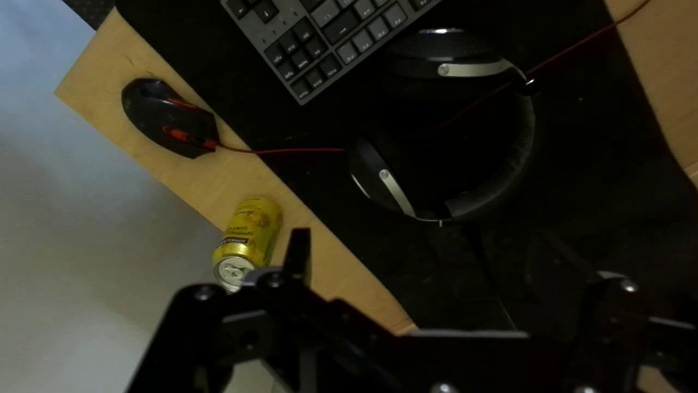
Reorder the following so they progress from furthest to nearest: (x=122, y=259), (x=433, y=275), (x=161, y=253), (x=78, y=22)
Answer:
1. (x=78, y=22)
2. (x=161, y=253)
3. (x=122, y=259)
4. (x=433, y=275)

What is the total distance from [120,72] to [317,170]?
252 millimetres

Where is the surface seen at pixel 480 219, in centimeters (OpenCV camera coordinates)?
(18.1, 2.9, 54.8)

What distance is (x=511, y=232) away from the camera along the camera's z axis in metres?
0.56

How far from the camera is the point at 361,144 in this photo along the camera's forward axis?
1.448ft

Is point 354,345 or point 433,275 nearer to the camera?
point 354,345

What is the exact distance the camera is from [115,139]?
500 millimetres

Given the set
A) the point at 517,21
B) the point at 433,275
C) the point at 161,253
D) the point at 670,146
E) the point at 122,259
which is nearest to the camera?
the point at 517,21

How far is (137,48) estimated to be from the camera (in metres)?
0.45

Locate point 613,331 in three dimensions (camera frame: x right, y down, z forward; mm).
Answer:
(59, 30, 89)

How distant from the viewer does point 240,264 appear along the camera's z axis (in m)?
0.44

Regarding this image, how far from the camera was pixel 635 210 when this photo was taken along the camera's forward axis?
1.739 ft

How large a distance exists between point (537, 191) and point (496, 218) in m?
0.06

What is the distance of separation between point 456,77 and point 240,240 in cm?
28.1

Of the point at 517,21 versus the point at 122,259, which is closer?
the point at 517,21

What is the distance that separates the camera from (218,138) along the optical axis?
489 mm

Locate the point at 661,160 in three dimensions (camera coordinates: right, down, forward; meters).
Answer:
(0.383, -0.047, 0.491)

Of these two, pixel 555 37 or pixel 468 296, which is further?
pixel 468 296

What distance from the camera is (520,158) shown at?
45.8cm

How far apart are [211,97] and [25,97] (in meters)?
0.64

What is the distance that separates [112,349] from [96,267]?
0.501 ft

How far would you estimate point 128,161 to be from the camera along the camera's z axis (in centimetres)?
94.7

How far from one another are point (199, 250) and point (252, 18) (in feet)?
2.18
